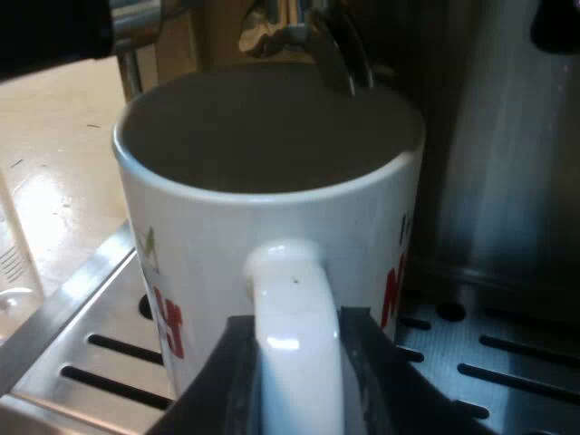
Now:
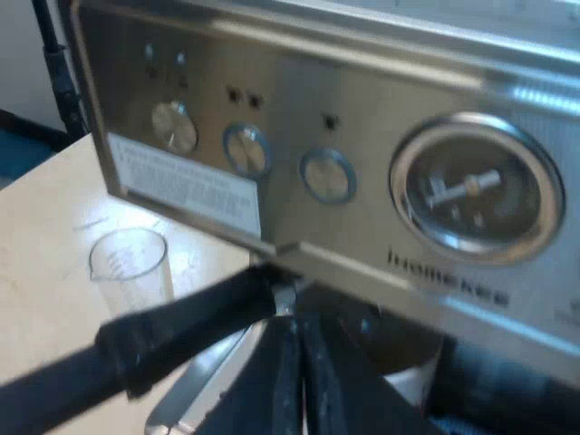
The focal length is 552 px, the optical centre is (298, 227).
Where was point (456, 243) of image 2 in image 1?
out of view
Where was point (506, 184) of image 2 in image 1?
out of view
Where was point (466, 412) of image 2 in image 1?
[501, 311]
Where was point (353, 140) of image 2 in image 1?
out of view
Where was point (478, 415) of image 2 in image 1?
[521, 312]
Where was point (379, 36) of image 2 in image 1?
out of view
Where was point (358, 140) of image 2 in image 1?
out of view
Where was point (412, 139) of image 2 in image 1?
out of view
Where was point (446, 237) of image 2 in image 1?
out of view
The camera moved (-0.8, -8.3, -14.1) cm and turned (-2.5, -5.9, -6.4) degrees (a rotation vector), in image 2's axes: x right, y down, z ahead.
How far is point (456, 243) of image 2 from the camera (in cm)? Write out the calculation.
In image 1: out of view, so can't triangulate
Estimated depth ≈ 16.7 cm
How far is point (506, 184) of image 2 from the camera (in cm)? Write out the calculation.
In image 1: out of view, so can't triangulate
Estimated depth ≈ 15.0 cm
